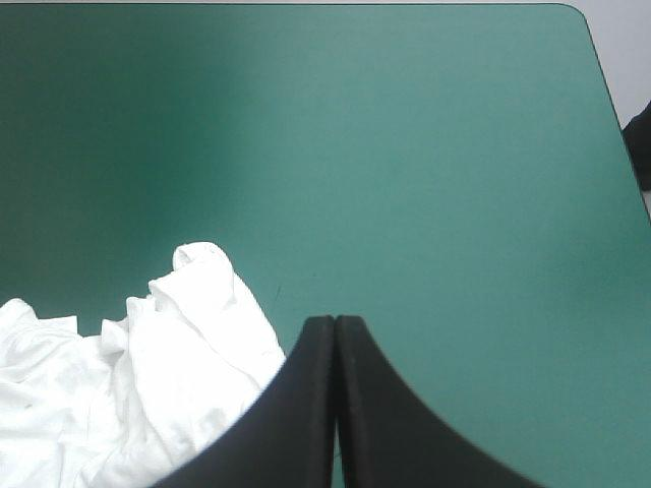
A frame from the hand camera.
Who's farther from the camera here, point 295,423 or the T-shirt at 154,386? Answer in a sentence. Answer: It's the T-shirt at 154,386.
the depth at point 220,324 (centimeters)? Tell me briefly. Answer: About 45.5 centimeters.
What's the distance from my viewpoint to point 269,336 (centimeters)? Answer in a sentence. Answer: It's roughly 44.9 centimeters from the lens.
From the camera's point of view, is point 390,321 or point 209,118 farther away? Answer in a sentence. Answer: Point 209,118 is the more distant one.
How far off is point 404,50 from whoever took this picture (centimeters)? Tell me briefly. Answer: Looks like 62.2 centimeters.
